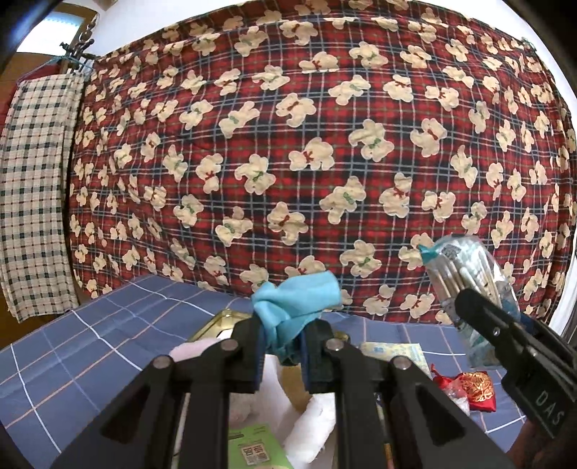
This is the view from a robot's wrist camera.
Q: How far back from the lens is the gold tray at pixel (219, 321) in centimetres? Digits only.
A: 31.7
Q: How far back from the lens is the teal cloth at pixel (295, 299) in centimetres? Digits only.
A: 9.5
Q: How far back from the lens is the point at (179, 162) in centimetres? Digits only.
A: 40.3
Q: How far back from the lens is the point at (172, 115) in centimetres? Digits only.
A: 38.2
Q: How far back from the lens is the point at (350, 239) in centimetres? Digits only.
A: 37.0
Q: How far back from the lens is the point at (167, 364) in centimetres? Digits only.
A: 6.5
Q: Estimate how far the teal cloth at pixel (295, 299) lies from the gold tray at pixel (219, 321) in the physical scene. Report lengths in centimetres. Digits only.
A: 26.0
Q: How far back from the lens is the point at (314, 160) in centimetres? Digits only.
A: 34.3
